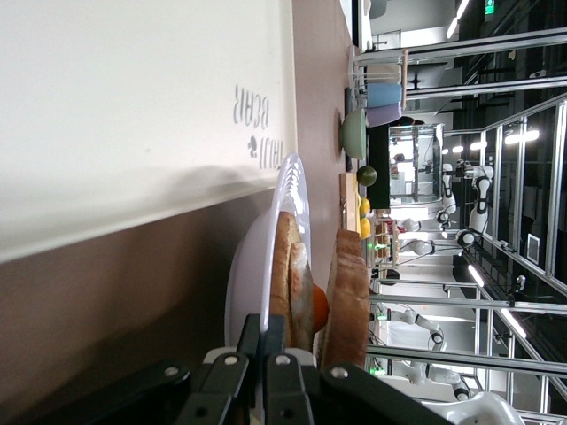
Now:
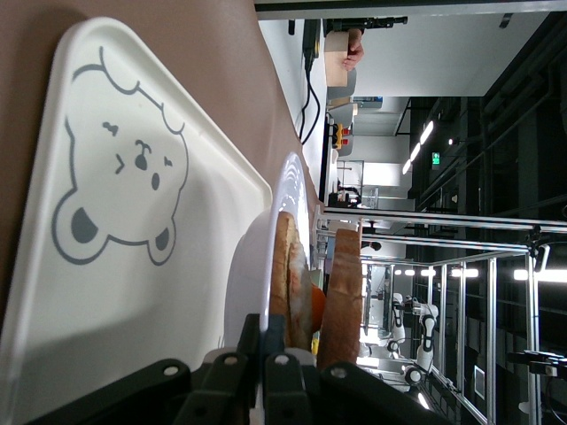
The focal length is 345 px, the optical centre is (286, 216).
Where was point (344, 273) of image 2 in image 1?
moved
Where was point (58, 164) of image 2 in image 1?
out of view
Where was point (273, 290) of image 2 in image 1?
moved
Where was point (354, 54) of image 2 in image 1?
out of view
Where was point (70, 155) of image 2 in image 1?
out of view
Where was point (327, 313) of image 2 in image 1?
moved
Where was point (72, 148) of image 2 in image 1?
out of view
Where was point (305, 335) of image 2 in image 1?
moved
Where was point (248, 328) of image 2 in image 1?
on the gripper
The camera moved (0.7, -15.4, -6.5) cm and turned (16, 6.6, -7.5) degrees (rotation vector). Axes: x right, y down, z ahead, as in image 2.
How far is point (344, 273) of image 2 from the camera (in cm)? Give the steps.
Same point in image 1: it moved, so can't triangulate
Estimated depth ~ 18.5 cm
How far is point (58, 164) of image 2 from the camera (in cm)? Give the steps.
Same point in image 1: out of view, so can't triangulate
Estimated depth ~ 14.0 cm
